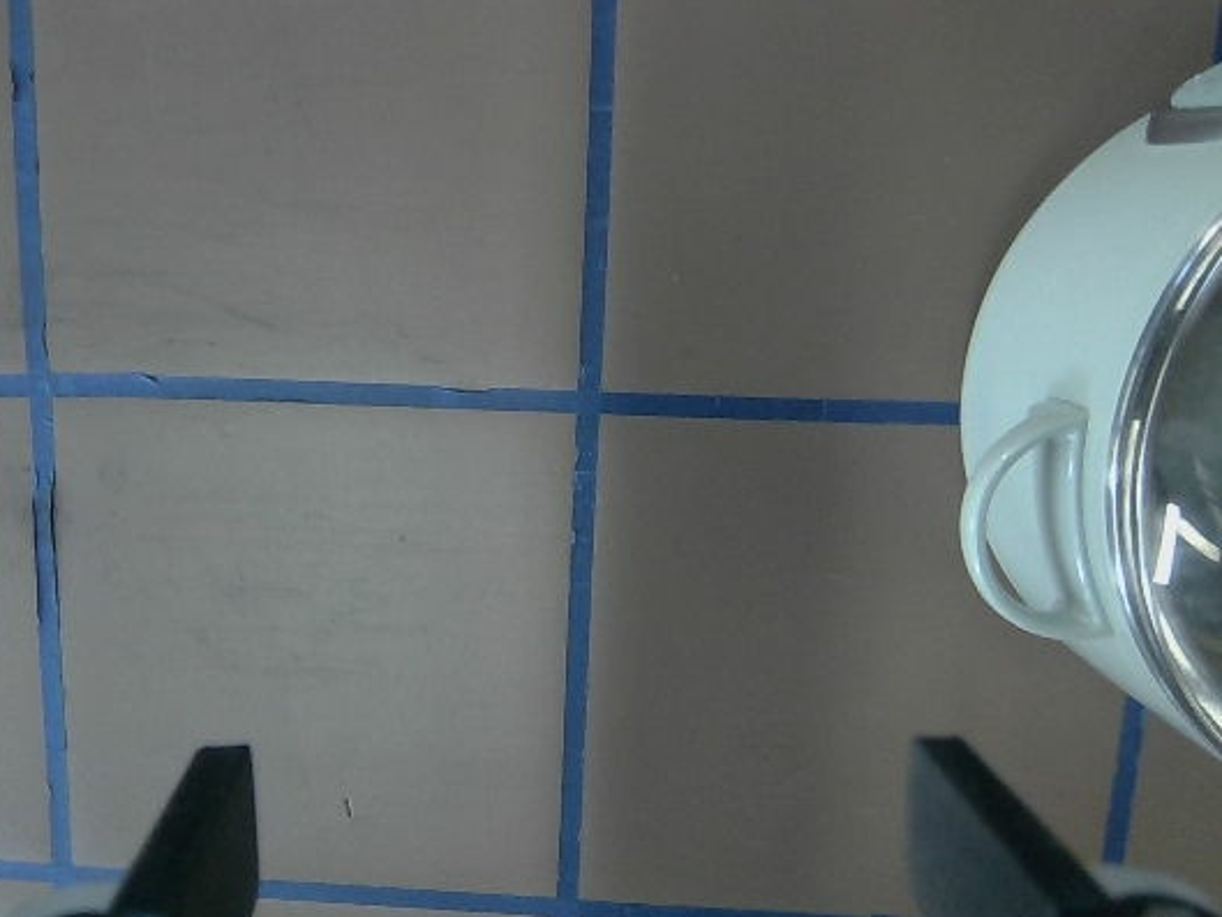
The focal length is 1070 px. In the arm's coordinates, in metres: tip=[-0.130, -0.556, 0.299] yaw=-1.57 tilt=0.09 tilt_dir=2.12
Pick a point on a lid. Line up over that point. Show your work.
Lid: at (1179, 518)
Spot straight below the gripper: (574, 409)
Error right in the image ≈ 0.188 m
Error up in the image ≈ -0.014 m
Image right, in the arm's axes = (cos(yaw), sin(yaw)) = (cos(-1.57), sin(-1.57)) = (0.001, -1.000)
Image up, in the arm's axes = (-sin(yaw), cos(yaw)) = (1.000, 0.001)
Move = error right × image right + error up × image up = 0.188 × (0.001, -1.000) + (-0.014) × (1.000, 0.001) = (-0.014, -0.188) m
Goal = tip + move = (-0.130, -0.556) + (-0.014, -0.188) = (-0.144, -0.744) m
Length of the move = √((-0.014)² + (-0.188)²) = 0.189 m
Lined up before moving (within 0.02 m)? 0.189 ≥ 0.02, so no
